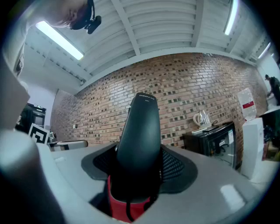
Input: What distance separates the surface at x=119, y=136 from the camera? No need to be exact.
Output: About 89 centimetres.
